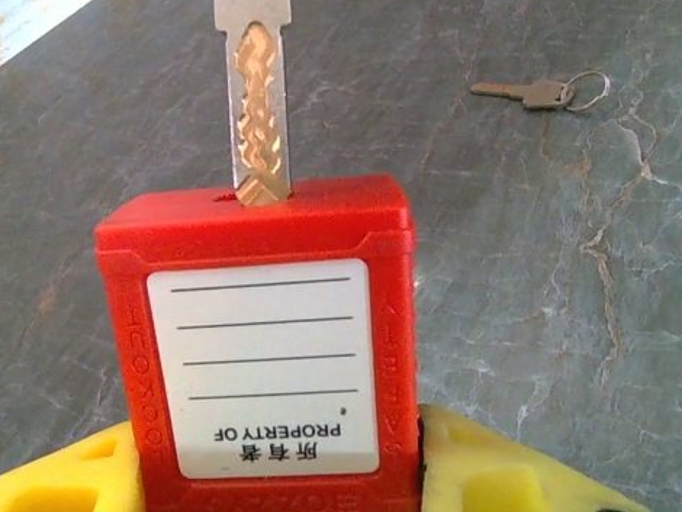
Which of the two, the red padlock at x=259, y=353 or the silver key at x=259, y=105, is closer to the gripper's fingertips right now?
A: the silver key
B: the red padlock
B: the red padlock
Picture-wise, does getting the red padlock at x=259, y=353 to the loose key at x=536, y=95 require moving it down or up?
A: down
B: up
B: up
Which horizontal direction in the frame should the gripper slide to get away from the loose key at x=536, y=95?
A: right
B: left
B: left
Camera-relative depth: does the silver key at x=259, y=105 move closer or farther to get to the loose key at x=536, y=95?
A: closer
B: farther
B: farther
